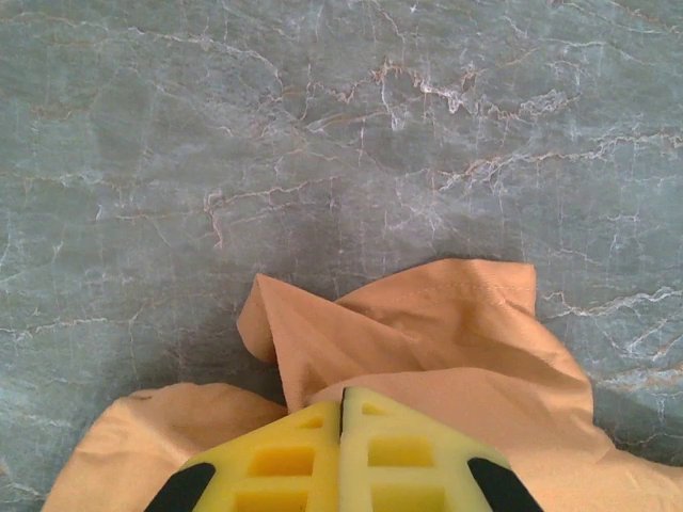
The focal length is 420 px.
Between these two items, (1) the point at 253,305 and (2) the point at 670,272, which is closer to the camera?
(1) the point at 253,305

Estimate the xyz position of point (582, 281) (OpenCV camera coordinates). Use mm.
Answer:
(109, 11, 185)

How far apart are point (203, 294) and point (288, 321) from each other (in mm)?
40

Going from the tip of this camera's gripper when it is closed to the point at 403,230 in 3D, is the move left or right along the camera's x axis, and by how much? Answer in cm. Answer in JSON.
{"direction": "right", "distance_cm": 2.7}

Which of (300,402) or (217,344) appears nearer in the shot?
(300,402)

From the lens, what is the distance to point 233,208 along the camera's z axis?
0.171 meters

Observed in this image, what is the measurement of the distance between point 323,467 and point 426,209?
131 mm

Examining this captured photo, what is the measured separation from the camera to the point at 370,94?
0.171m

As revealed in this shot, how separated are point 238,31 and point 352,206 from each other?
82 millimetres

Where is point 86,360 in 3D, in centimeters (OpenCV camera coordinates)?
(-10.3, 4.3, 17.2)

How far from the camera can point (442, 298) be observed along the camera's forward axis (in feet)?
0.570

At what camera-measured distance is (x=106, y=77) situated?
163mm

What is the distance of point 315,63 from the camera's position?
168 millimetres

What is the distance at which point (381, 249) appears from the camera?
177 millimetres

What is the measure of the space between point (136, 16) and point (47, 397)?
15.8 cm

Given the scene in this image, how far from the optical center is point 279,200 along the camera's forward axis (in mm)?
172

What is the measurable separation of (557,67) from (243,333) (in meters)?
0.172

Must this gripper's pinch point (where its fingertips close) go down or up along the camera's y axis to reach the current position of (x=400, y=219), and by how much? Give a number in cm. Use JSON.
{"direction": "up", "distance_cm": 5.1}

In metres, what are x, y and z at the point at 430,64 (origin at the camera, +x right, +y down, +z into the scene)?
(0.039, -0.079, 0.171)

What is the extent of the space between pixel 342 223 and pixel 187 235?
0.063 m

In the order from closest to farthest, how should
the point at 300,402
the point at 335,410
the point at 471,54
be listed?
1. the point at 335,410
2. the point at 300,402
3. the point at 471,54

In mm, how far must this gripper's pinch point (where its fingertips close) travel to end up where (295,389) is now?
61

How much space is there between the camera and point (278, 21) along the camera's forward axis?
0.165 metres

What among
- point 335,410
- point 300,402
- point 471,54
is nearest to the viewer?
point 335,410

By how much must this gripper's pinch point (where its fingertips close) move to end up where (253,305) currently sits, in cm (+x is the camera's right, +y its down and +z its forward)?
(-3.4, -1.5, 7.3)

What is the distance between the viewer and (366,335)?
16.8 centimetres

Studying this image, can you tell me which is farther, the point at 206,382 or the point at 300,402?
the point at 206,382
